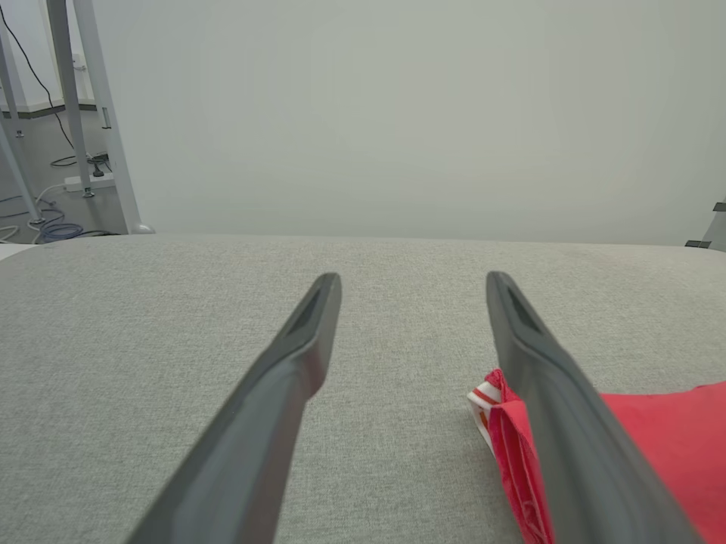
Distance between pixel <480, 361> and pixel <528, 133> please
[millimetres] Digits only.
514

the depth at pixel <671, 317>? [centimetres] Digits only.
35.5

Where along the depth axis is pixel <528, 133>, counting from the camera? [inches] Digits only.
24.9

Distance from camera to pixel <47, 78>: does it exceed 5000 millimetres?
No

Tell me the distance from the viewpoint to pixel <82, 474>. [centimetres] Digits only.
21.7

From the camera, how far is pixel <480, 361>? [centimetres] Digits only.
29.0

